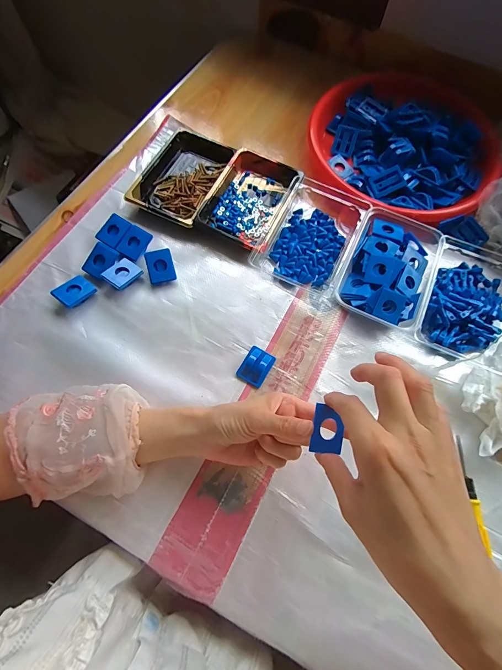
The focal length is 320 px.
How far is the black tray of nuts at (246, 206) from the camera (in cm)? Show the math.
Opposite edges: (267, 158), (226, 237)
Real size ≈ 13.0 cm
Size in the image = √((267 − 226)² + (237 − 158)²) = 89 px
Depth = focal length × real size ÷ size in the image = 320 × 13.0 ÷ 89 = 46.7 cm
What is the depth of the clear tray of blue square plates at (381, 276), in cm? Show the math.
Opposite edges: (409, 219), (370, 319)
Real size ≈ 14.3 cm
Size in the image = √((409 − 370)² + (319 − 219)²) = 107 px
Depth = focal length × real size ÷ size in the image = 320 × 14.3 ÷ 107 = 42.8 cm
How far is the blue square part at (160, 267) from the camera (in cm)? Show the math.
Opposite edges: (156, 250), (165, 284)
Real size ≈ 4.7 cm
Size in the image = √((165 − 156)² + (284 − 250)²) = 35 px
Depth = focal length × real size ÷ size in the image = 320 × 4.7 ÷ 35 = 43.0 cm
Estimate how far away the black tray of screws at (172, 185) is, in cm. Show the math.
Opposite edges: (200, 136), (154, 214)
Real size ≈ 13.9 cm
Size in the image = √((200 − 154)² + (214 − 136)²) = 91 px
Depth = focal length × real size ÷ size in the image = 320 × 13.9 ÷ 91 = 48.9 cm
